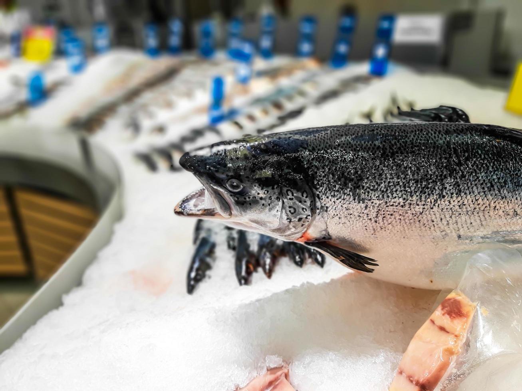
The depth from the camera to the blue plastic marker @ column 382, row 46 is 1201 millimeters.
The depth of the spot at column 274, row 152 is 463 millimeters.
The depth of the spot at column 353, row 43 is 1378 millimeters.
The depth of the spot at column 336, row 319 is 536 millimeters.
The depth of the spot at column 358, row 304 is 540 millimeters.
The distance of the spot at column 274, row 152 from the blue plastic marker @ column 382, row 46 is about 839 millimeters.
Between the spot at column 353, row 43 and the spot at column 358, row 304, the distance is 991 millimeters.
